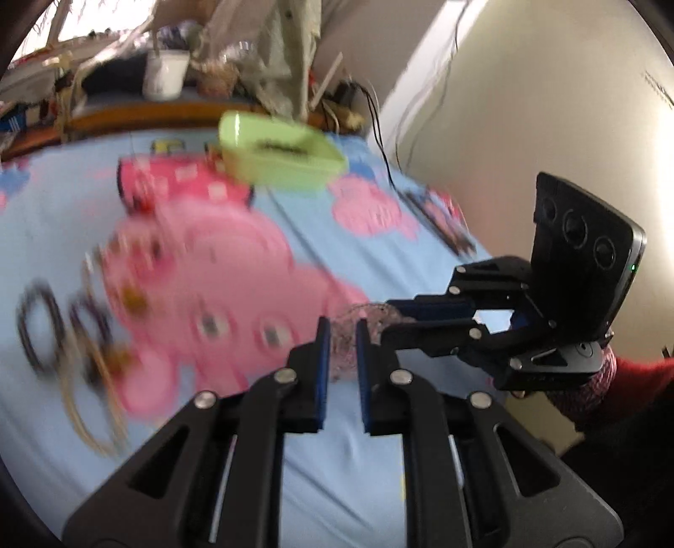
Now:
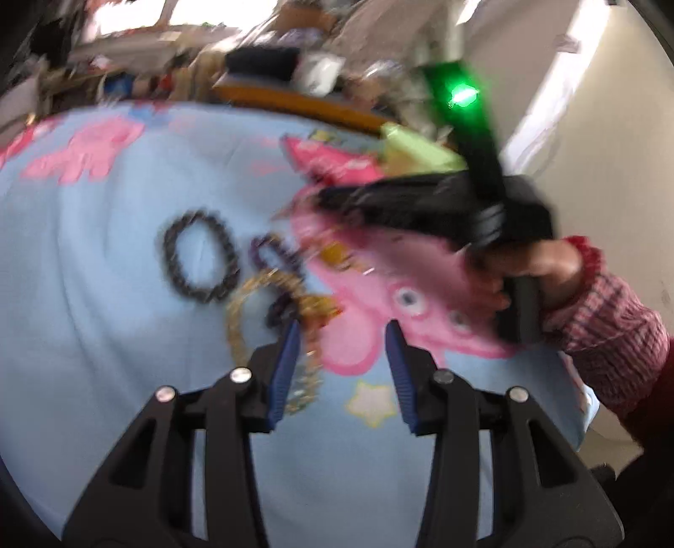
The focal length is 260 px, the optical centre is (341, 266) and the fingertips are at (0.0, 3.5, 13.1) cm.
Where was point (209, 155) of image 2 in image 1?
[51, 209]
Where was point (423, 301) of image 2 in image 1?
[226, 322]
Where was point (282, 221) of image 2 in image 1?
[95, 270]
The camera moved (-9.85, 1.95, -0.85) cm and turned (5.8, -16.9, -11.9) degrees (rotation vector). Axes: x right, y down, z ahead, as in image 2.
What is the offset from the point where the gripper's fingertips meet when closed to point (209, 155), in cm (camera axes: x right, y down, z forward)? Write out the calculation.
Match in image 1: (51, 209)
Lens distortion: too large to triangulate
Estimated depth ~ 22.2 cm
Right of the camera ~ -13.4 cm
Down from the camera ~ -11.3 cm
From the fingertips = (right, down, depth) - fingertips = (-13.4, -11.3, 22.2) - (0.0, 3.5, 13.1) = (-13.4, -14.8, 9.1) cm
Between the fingers? no
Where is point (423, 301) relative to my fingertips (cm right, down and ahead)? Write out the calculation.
Match in image 1: (226, 322)
Lens distortion: too large to triangulate
Estimated depth ~ 18.9 cm
Right of the camera ~ 6.2 cm
Down from the camera ~ 2.7 cm
From the fingertips = (right, down, depth) - fingertips = (6.2, 2.7, 18.9) - (0.0, 3.5, 13.1) = (6.2, -0.8, 5.8) cm
Between the fingers? no
